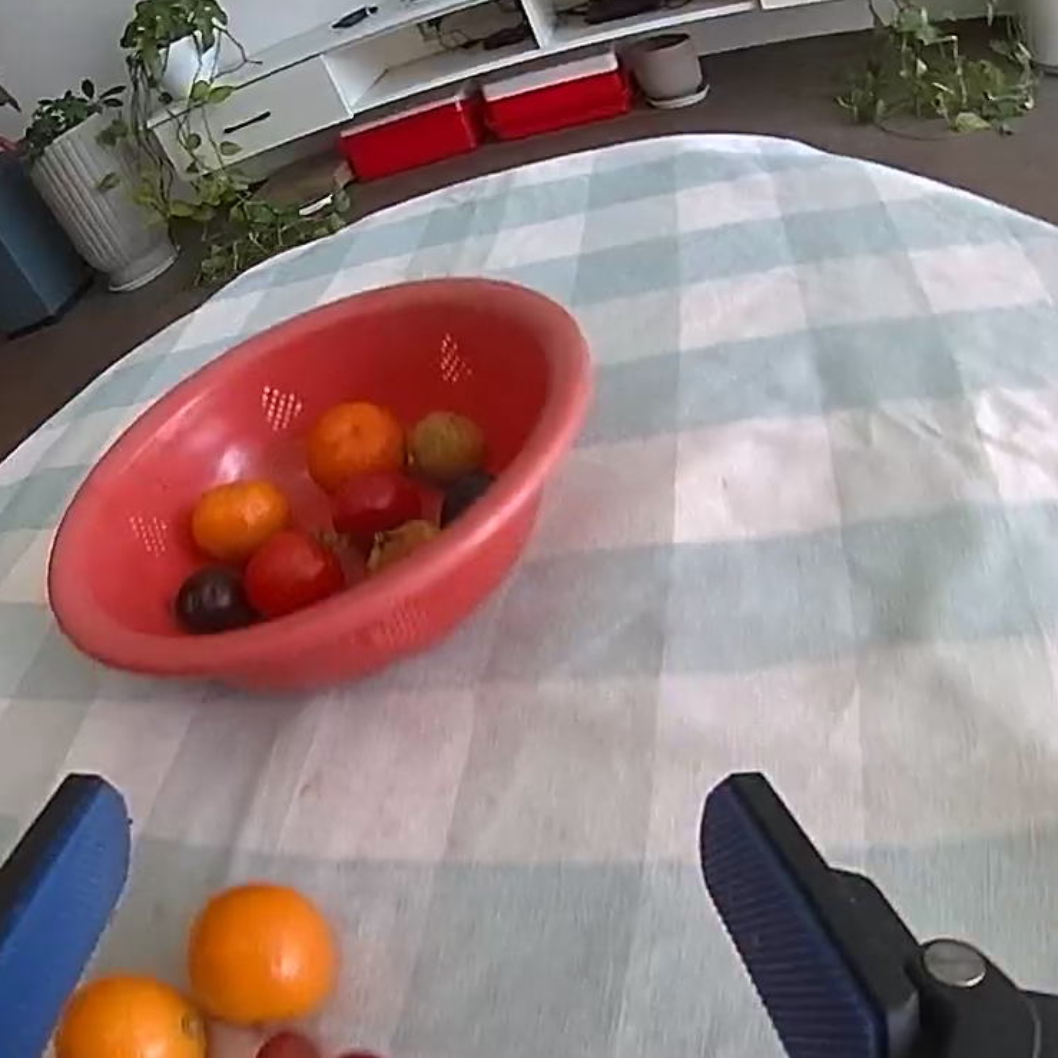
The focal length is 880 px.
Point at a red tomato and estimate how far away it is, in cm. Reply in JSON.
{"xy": [292, 569], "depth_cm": 28.8}
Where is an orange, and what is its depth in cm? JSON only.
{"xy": [133, 1040], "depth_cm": 18.2}
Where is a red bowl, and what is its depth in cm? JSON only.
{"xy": [498, 355], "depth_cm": 31.5}
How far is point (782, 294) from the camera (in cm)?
33.7
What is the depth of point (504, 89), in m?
1.89
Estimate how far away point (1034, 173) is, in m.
1.13
